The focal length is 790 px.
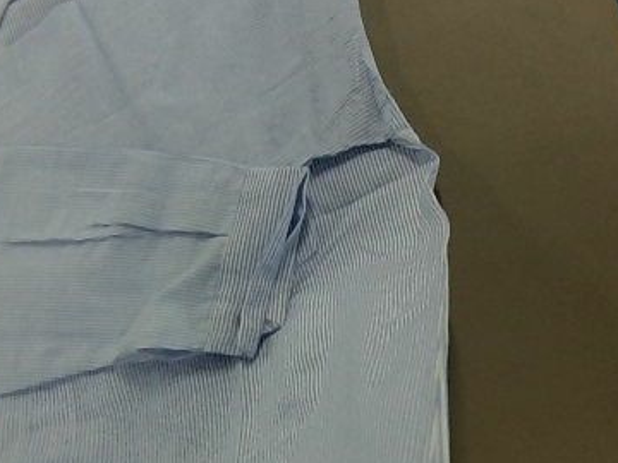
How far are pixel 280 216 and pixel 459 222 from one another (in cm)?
10.6

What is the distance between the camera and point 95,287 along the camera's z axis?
49.6 centimetres

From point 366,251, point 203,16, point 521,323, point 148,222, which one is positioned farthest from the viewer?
point 203,16

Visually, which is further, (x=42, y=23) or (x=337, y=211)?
(x=42, y=23)

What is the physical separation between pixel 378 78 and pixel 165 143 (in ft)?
0.46

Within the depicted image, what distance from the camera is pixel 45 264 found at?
0.51m

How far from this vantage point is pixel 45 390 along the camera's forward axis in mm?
484

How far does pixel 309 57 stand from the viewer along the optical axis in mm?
505

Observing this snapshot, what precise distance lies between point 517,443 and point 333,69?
0.25m

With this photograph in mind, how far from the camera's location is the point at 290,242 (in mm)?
473

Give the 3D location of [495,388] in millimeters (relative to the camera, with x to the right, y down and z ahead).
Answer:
(101, 86, 423)

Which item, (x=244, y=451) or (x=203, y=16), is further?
(x=203, y=16)

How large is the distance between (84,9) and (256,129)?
0.506 ft

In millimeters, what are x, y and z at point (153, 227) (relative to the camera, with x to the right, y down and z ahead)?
(-95, -2, 498)

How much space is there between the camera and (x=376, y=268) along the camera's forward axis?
0.46 metres

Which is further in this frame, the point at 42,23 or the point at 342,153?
the point at 42,23

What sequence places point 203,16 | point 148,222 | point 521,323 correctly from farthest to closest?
point 203,16
point 148,222
point 521,323

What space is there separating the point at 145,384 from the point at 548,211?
254 mm

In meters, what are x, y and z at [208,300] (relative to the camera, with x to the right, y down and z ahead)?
(-0.059, 0.041, 0.472)

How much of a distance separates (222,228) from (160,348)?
80mm

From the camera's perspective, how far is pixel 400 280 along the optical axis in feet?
1.46

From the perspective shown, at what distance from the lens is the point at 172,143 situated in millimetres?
511

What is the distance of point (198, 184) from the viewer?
497 millimetres
